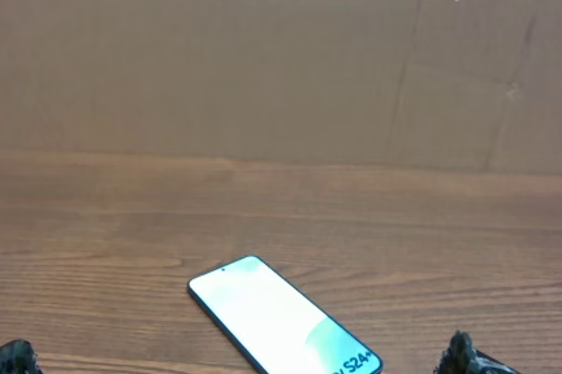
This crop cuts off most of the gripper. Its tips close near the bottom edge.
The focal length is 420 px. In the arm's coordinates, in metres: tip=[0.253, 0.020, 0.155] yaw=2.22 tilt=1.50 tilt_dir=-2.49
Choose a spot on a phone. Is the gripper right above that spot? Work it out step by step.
Phone: pixel (315, 362)
Where the gripper would land: below the image
Error right in the image ≈ 0.056 m
Error up in the image ≈ 0.138 m
Image right, in the arm's axes = (cos(yaw), sin(yaw)) = (cos(2.22), sin(2.22)) = (-0.605, 0.797)
Image up, in the arm's axes = (-sin(yaw), cos(yaw)) = (-0.797, -0.605)
Move = error right × image right + error up × image up = 0.056 × (-0.605, 0.797) + 0.138 × (-0.797, -0.605) = (-0.144, -0.039) m
Goal = tip + move = (0.253, 0.020) + (-0.144, -0.039) = (0.109, -0.019) m
Distance to move = √((-0.144)² + (-0.039)²) = 0.149 m
Lined up (within 0.02 m)? 0.149 ≥ 0.02, so no
